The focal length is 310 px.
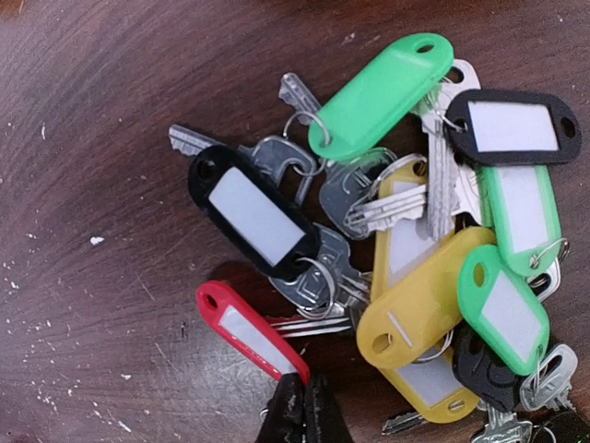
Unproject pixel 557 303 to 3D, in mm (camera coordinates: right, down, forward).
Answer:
(84, 28, 76)

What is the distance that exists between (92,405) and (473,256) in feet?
0.646

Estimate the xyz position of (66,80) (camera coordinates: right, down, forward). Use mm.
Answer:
(-112, -67, 112)

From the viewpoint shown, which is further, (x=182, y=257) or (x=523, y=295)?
(x=182, y=257)

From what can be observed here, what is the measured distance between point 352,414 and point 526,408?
62mm

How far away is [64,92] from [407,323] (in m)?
0.170

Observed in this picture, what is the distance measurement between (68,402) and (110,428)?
0.039 metres

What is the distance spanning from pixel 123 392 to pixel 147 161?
11.1 centimetres

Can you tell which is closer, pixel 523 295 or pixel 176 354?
pixel 523 295

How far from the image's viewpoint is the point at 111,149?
107 mm

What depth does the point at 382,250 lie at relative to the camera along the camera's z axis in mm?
81

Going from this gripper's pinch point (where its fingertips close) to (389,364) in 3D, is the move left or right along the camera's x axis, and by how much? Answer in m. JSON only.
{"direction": "right", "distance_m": 0.023}

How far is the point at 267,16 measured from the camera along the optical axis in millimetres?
89

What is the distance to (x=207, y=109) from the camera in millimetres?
96

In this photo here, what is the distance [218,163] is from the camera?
0.094 metres

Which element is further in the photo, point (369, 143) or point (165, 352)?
point (165, 352)

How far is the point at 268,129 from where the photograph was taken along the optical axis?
9.2 centimetres

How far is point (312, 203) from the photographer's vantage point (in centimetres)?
9.1

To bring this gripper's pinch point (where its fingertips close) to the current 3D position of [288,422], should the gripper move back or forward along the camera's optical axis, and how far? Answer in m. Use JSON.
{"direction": "back", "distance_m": 0.027}

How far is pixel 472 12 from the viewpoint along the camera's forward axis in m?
0.074

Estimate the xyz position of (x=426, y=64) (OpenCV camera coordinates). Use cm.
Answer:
(3.3, -4.0, 7.0)

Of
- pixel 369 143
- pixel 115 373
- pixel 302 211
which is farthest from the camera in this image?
pixel 115 373

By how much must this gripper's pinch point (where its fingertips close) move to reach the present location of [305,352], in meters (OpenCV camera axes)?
(0.000, -0.011, 0.004)

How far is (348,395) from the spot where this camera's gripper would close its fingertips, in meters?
0.016

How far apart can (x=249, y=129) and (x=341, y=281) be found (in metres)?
0.054

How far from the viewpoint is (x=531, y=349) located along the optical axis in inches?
2.77

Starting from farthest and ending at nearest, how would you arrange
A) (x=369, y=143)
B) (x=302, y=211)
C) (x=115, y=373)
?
(x=115, y=373) > (x=302, y=211) > (x=369, y=143)
